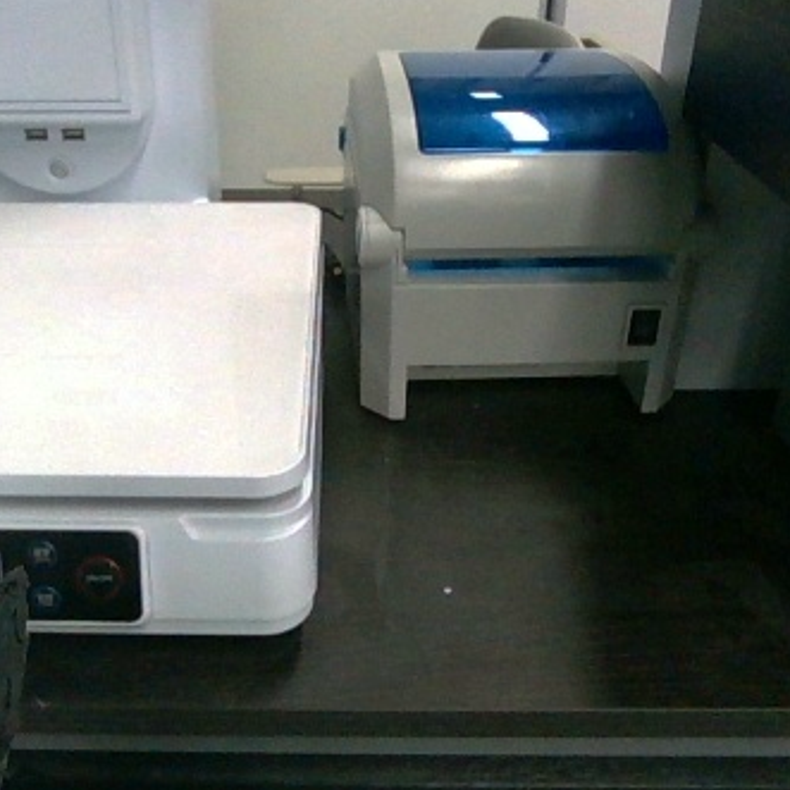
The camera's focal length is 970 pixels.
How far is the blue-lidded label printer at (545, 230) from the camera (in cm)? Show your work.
Real size ≈ 17.1 cm
Edge pixels: (352, 237), (693, 225)
Size in pixels = √((693 - 352)² + (237 - 225)²) = 341 px
Distance from the camera = focal length × real size / size in pixels = 970 × 17.1 / 341 = 48.6 cm
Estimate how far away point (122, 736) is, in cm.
36.2
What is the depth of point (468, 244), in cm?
48.3
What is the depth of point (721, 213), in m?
0.489
